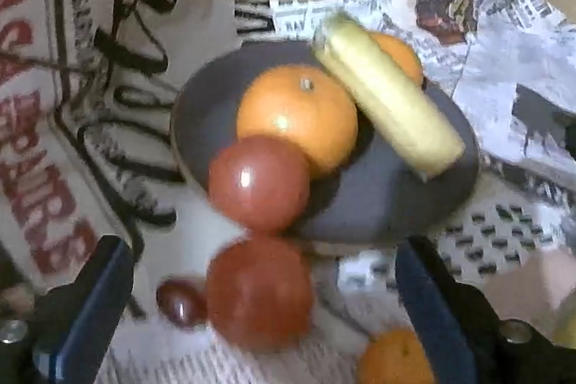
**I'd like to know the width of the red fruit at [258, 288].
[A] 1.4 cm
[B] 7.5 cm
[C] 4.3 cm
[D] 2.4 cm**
C

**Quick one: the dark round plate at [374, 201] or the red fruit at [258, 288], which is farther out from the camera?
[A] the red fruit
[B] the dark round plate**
B

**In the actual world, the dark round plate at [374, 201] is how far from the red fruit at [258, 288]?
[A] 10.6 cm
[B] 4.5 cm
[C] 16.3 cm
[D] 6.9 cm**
A

